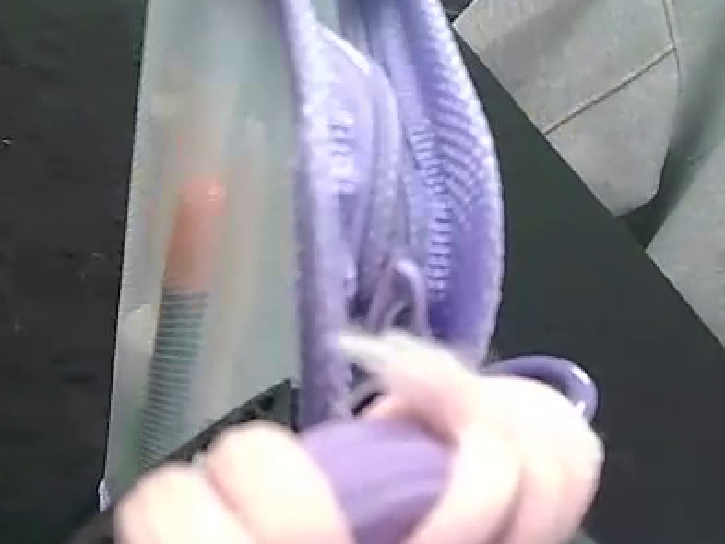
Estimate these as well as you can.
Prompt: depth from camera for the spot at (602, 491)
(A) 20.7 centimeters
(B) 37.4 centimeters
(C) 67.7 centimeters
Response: (B) 37.4 centimeters

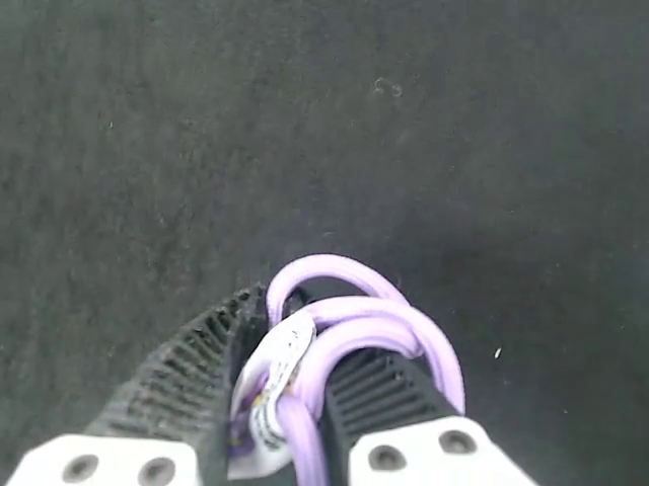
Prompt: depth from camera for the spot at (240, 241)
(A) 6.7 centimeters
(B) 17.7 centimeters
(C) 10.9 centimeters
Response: (B) 17.7 centimeters

